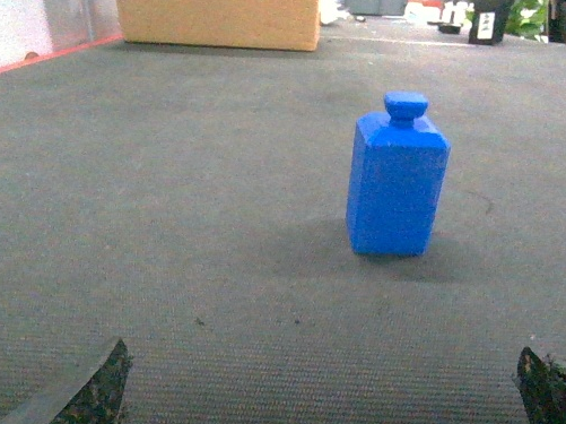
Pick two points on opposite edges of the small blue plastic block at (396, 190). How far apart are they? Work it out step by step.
Real span ~ 9.2 cm
Endpoints: (389, 253), (408, 93)
Apparent span = sqrt((408 - 389)**2 + (253 - 93)**2) = 161 px
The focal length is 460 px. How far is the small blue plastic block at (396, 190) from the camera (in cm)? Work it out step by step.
Distance = focal length * real span / apparent span = 460 * 9.2 / 161 = 26.3 cm
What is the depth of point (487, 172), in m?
0.411
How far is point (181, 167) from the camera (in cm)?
39.8
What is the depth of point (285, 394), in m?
0.197
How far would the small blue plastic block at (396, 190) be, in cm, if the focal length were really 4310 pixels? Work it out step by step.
Distance = focal length * real span / apparent span = 4310 * 9.2 / 161 = 246.3 cm
